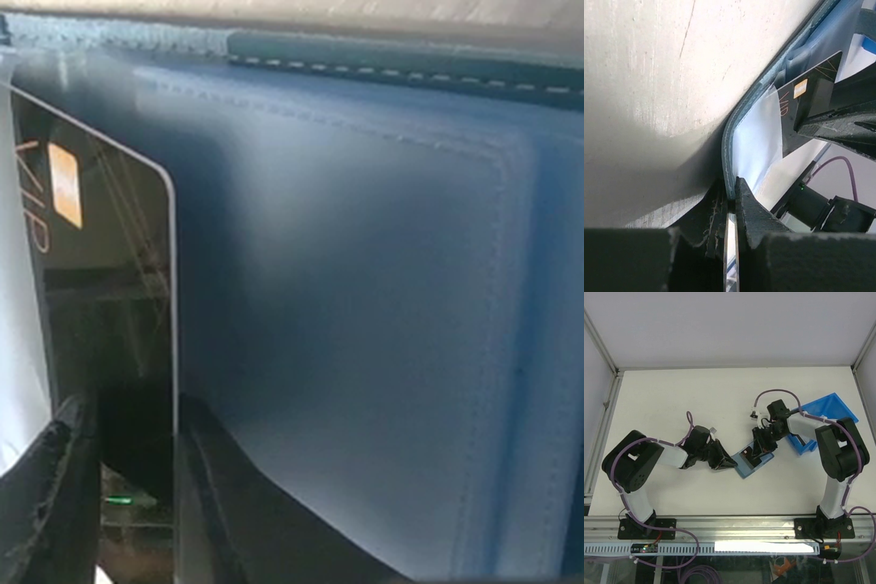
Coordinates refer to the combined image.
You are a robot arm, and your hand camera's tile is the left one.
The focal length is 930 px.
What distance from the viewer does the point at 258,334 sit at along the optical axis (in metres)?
0.138

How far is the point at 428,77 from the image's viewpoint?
10.9cm

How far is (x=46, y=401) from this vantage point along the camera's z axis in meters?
0.173

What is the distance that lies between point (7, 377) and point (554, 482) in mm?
105

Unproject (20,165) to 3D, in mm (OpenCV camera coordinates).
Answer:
(-44, -21, 145)

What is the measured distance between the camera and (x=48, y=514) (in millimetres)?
91

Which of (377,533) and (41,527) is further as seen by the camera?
(377,533)

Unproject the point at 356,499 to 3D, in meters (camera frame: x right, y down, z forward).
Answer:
(0.009, 0.032, 0.144)

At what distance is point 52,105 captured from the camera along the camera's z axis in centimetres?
13.7

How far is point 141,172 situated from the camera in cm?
12.6

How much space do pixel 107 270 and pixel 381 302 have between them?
0.135 ft

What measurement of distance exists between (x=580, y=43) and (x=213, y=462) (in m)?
0.061

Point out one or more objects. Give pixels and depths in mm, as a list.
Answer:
- card holder [435,278]: 119 mm
- dark credit card [114,322]: 139 mm

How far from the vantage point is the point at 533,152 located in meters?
0.105

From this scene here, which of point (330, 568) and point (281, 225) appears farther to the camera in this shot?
point (281, 225)

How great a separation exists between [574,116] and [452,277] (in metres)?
0.025

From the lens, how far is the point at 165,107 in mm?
127
